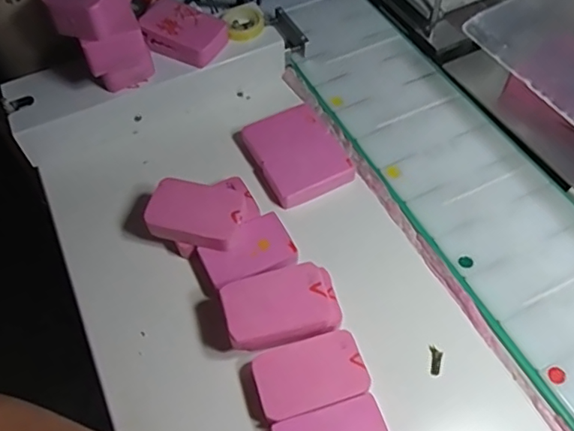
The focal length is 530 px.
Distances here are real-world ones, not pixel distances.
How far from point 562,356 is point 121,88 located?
40.1cm

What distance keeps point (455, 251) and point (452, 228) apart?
0.020m

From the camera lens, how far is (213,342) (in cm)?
37.6

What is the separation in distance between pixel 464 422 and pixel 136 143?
56.2 cm

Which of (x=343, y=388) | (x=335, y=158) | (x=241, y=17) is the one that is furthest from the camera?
(x=241, y=17)

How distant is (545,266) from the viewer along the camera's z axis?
0.398 meters

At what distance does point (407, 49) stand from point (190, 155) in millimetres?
241

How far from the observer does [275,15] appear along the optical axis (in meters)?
0.547

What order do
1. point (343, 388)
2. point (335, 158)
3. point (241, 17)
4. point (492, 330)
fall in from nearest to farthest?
point (343, 388) → point (492, 330) → point (335, 158) → point (241, 17)

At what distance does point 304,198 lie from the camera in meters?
0.437

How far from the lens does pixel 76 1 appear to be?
1.245ft

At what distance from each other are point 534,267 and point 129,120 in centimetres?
35.8

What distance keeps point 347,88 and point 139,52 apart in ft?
0.641

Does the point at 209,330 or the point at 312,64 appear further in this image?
the point at 312,64

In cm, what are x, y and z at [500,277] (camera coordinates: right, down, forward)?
(15.5, 4.5, 39.4)

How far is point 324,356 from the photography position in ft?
1.157

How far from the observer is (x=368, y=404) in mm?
335

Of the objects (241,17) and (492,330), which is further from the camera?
(241,17)

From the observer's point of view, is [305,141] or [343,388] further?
[305,141]

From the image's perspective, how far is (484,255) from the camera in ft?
1.327

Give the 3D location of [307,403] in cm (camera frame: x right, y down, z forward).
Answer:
(1.3, 11.9, 33.6)

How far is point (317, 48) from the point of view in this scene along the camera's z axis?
1.759 feet

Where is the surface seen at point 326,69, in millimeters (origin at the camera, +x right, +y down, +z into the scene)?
(38, -144, 523)
